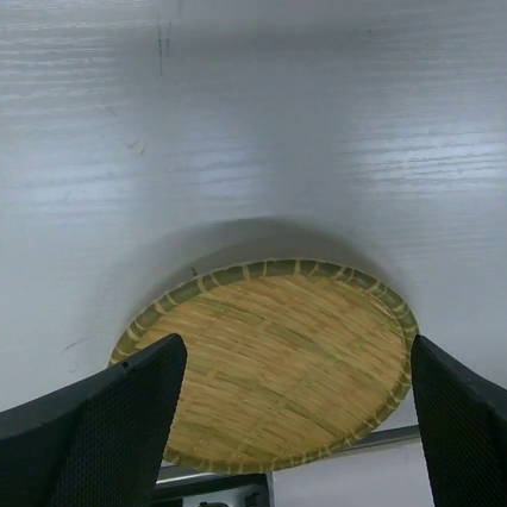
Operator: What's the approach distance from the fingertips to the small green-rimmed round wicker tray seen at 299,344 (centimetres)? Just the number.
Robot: 6.4
